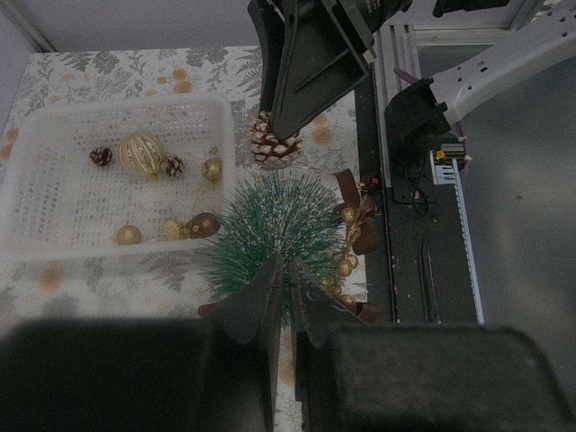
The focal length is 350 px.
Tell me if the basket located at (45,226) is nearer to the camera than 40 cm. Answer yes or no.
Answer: No.
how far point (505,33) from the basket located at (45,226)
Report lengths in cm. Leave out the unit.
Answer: 95.5
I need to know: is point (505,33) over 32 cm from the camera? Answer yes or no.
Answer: Yes.
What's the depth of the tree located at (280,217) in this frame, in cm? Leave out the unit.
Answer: 17.2
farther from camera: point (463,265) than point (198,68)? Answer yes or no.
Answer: No.
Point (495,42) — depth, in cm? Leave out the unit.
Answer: 71.2
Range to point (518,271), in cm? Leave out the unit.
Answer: 54.8
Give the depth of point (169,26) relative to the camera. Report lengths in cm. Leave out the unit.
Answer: 74.7
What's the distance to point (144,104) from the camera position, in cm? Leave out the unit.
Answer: 57.1
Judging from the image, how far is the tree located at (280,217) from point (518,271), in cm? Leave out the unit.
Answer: 53.1
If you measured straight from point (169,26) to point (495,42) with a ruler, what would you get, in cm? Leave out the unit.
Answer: 68.3
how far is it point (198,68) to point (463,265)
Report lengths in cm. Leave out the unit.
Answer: 63.1
